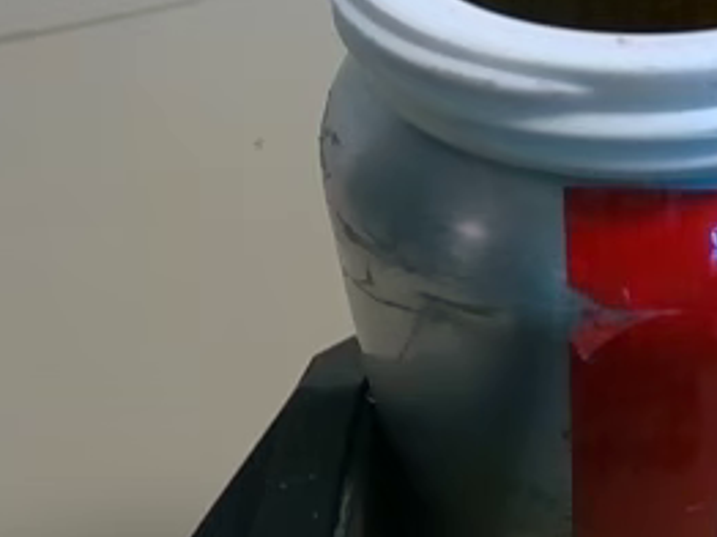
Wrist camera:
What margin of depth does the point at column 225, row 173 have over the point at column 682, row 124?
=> 21.0 cm.
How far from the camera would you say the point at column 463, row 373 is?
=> 8.2 cm.
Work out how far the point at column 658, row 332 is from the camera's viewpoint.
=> 7.3 cm.
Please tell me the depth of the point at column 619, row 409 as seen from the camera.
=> 7.7 cm.
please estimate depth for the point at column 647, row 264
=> 7.2 cm.
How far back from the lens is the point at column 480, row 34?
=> 7.3 cm.
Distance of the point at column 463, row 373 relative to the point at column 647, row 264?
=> 1.8 cm.
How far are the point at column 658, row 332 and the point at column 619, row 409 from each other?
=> 0.8 cm.
